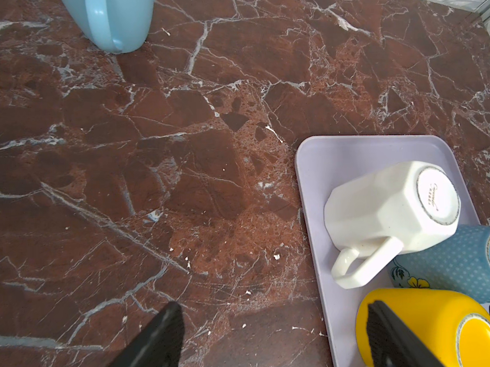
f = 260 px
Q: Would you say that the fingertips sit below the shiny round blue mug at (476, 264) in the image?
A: Yes.
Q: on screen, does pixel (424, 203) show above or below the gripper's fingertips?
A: Above.
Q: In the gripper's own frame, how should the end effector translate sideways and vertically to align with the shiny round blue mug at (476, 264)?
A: Right 0.177 m, down 0.086 m.
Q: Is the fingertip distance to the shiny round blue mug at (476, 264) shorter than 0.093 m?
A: No.
